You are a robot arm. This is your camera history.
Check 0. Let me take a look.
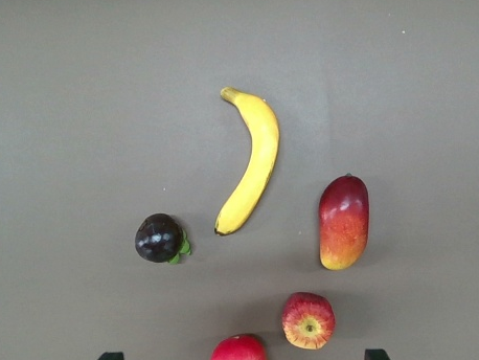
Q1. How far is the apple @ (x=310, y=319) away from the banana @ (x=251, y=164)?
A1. 205 millimetres

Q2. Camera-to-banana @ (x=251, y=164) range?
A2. 512 millimetres

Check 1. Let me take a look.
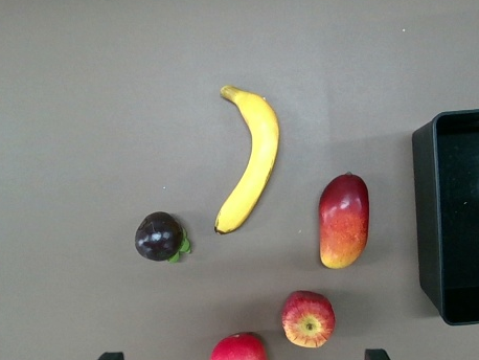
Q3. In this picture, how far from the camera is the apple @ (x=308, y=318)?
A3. 484 millimetres

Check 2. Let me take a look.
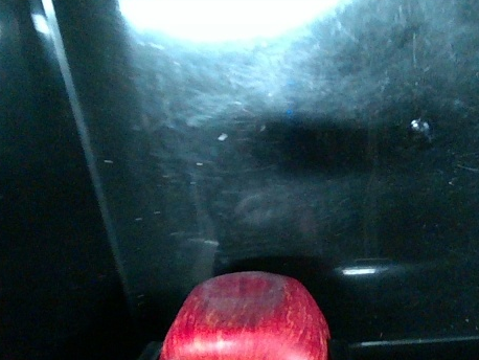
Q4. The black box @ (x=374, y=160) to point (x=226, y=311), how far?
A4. 91 millimetres

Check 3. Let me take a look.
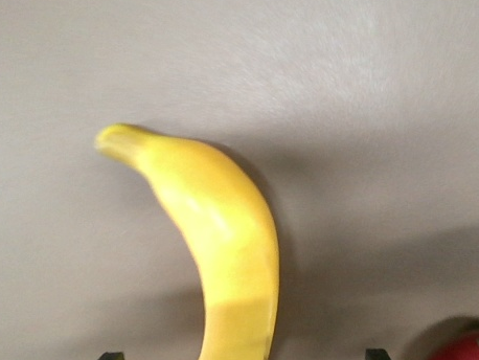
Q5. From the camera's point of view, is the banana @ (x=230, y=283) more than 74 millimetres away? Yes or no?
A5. yes

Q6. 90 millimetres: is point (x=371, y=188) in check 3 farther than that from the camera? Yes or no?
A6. yes

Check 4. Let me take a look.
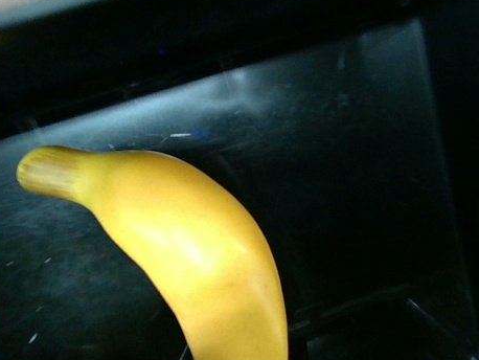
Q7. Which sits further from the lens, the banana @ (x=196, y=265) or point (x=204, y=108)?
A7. point (x=204, y=108)

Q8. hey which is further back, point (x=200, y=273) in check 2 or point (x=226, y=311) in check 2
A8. point (x=200, y=273) in check 2

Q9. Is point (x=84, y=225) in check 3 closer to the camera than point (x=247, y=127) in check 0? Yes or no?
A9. yes

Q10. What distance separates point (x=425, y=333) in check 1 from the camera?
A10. 528 millimetres

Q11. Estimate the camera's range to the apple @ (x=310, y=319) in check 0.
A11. 483 millimetres

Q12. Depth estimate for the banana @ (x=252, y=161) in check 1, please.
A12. 510 millimetres

